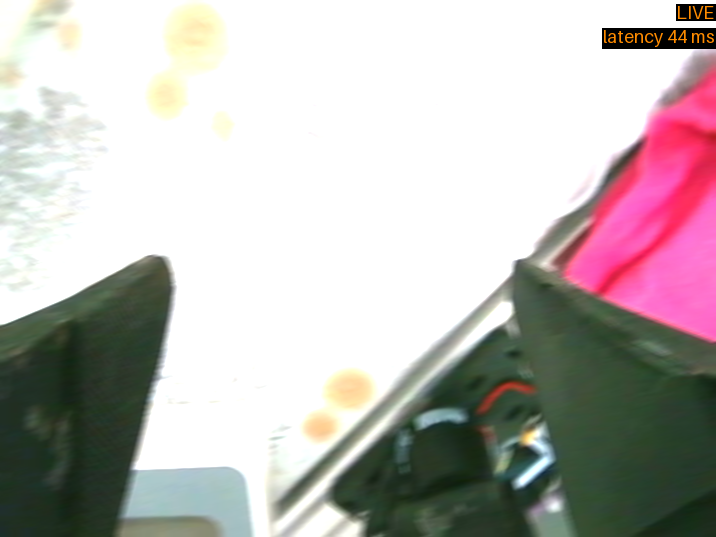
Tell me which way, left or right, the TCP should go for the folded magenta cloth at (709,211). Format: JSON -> {"result": "right"}
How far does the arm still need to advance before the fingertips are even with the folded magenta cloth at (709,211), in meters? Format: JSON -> {"result_m": 0.117}
